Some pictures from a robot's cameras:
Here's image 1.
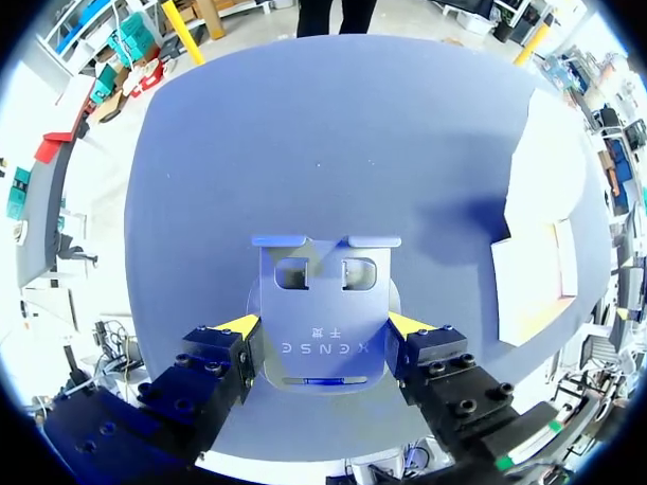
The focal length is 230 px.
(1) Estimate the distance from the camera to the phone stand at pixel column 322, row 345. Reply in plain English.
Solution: That's 102 mm.
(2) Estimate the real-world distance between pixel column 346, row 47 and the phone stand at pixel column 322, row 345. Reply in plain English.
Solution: Roughly 427 mm.
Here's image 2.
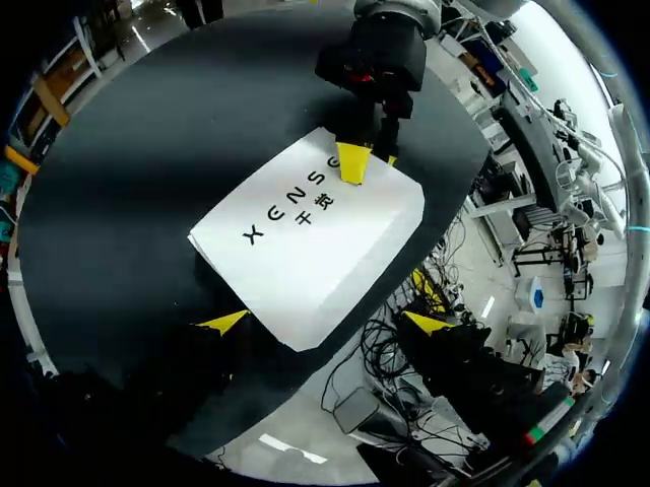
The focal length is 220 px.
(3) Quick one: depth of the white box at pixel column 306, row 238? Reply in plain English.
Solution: Depth: 177 mm.
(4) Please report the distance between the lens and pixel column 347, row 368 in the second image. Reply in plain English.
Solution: I'd estimate 894 mm.
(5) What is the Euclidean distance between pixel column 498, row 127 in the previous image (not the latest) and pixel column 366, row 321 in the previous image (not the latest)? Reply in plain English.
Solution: I'd say 390 mm.
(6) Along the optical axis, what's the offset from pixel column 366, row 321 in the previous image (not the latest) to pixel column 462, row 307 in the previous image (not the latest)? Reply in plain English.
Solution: Pixel column 462, row 307 in the previous image (not the latest) is farther by 127 mm.
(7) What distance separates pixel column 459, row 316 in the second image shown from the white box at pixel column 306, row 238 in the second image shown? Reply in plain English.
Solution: I'd say 1479 mm.
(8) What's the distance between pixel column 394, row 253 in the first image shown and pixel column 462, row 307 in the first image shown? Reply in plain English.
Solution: Straight line: 115 mm.
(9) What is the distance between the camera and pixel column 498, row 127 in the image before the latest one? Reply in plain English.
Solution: About 254 mm from the camera.
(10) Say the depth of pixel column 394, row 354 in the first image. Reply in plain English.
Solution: I'd estimate 89 mm.
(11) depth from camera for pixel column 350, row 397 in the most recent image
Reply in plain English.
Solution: Somewhere near 860 mm.
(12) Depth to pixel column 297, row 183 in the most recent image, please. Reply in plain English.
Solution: The camera is 202 mm from pixel column 297, row 183 in the most recent image.
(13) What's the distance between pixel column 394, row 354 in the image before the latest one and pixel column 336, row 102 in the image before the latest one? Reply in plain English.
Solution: Approximately 296 mm.
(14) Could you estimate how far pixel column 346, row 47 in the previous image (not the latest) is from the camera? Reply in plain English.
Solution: Estimated at 275 mm.
